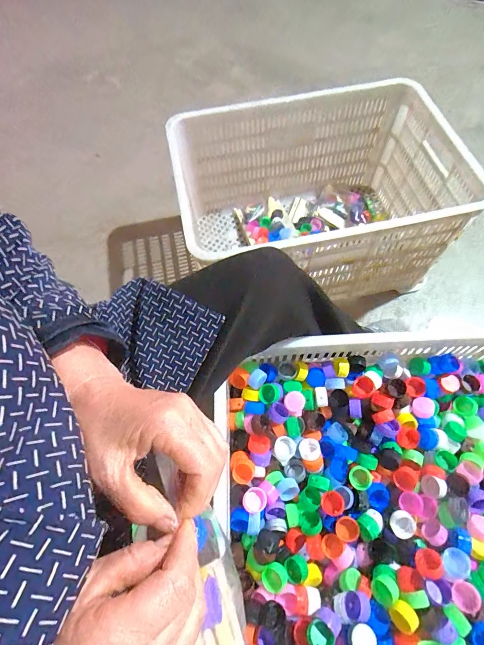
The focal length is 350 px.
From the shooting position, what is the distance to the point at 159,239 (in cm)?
101.9

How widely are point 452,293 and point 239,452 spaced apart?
2.589 feet

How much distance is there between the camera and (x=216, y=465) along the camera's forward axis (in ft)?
0.79

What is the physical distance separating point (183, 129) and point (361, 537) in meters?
0.86

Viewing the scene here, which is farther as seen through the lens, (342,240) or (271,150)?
(271,150)

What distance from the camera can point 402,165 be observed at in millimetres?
907

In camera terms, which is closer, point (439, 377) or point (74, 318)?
point (74, 318)

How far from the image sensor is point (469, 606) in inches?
17.26

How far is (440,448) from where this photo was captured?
0.53 metres

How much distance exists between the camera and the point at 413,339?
1.758 feet

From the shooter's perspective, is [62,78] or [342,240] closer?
[342,240]

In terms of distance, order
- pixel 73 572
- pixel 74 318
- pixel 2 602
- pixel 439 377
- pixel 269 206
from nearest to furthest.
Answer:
1. pixel 2 602
2. pixel 73 572
3. pixel 74 318
4. pixel 439 377
5. pixel 269 206

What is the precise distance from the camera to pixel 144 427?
0.23m

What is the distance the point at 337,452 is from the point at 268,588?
0.21 m

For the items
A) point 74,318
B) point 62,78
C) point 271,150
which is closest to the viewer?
point 74,318

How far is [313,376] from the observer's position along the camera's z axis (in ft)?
1.91

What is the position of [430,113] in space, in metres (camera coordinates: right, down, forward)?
(0.434, -0.482, 0.782)

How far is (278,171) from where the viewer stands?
3.219 feet

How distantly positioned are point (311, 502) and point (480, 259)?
34.00 inches

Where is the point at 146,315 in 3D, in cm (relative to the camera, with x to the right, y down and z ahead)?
(-11.5, -0.9, 42.6)

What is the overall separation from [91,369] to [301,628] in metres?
0.46

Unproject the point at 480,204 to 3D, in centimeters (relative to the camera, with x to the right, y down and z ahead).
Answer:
(44.6, -22.1, 63.4)

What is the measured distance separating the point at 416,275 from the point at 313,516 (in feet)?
2.01
